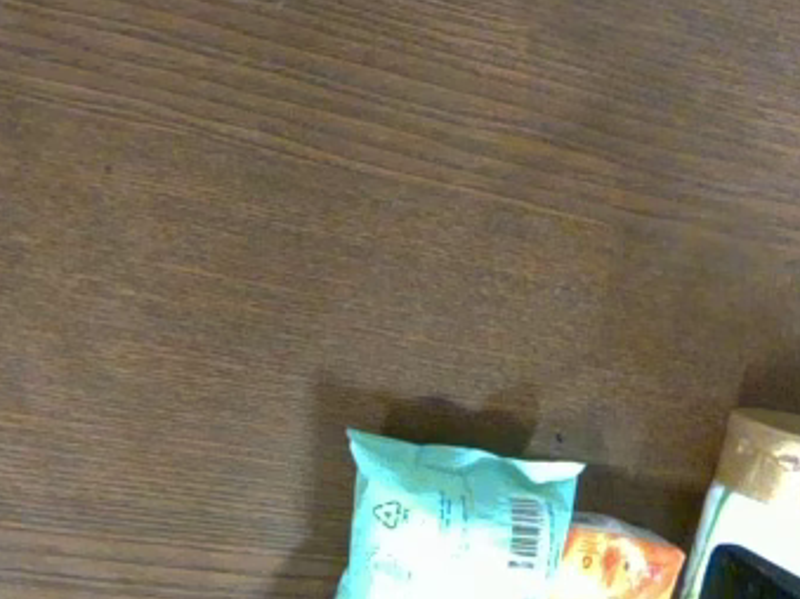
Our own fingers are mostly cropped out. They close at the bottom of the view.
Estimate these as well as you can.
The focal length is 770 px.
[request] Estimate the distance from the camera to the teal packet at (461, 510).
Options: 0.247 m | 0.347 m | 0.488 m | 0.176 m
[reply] 0.247 m
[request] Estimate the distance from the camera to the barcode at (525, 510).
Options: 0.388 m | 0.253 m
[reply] 0.253 m
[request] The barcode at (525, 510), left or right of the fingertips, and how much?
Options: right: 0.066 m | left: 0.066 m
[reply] right: 0.066 m
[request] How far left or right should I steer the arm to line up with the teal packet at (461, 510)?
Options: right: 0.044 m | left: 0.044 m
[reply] right: 0.044 m
